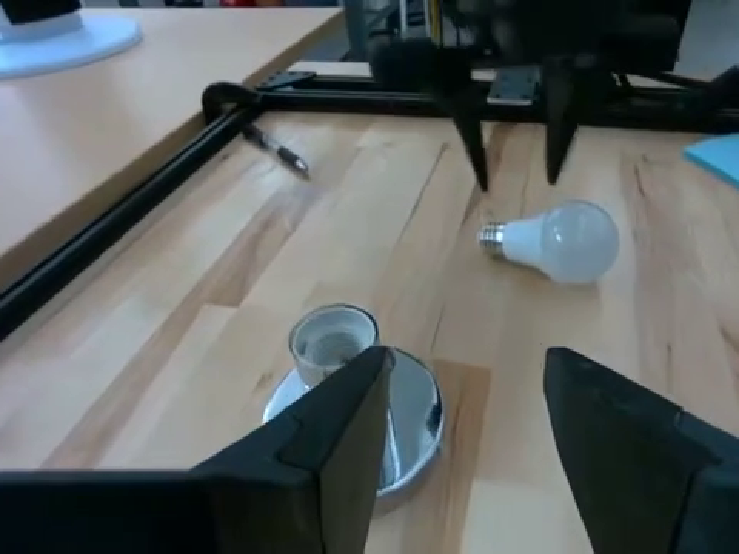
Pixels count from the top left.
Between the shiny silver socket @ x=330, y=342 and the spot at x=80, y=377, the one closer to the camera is the shiny silver socket @ x=330, y=342.
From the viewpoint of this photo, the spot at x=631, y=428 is 0.066 m away.
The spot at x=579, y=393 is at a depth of 0.082 m.
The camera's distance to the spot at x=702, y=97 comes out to 0.467 m.
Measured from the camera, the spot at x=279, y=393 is 0.284 m away.
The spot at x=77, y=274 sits 0.418 m from the camera.
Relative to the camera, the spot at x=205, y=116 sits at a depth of 0.638 m.
